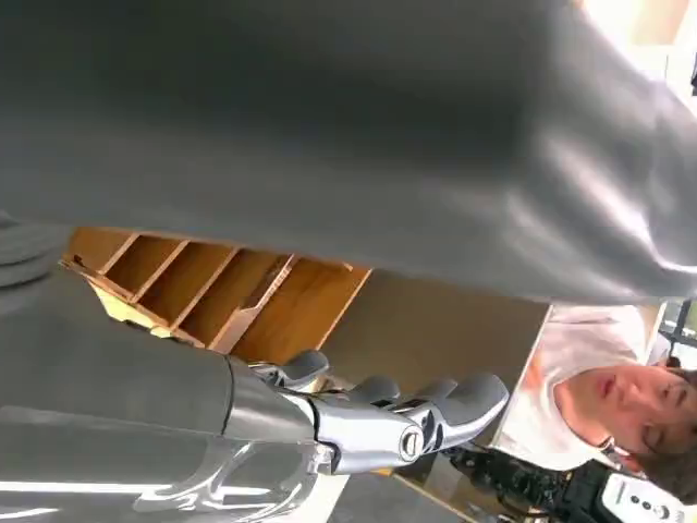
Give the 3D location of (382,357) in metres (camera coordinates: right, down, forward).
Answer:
(0.035, 0.097, 0.474)

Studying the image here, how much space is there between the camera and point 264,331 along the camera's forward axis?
34.9 cm

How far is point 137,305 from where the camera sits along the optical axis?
0.276 m

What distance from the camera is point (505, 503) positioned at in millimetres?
1920

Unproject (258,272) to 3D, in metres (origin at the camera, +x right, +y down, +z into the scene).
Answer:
(-0.057, 0.007, 0.306)

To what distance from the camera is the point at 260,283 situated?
30.3cm

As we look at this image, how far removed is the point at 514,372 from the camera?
36.5 centimetres

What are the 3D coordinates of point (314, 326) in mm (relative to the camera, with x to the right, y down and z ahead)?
(-24, 46, 337)

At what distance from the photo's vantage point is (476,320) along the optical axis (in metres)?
0.421

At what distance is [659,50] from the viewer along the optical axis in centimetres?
53.3

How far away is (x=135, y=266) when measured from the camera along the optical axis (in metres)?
0.277

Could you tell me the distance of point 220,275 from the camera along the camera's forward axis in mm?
308
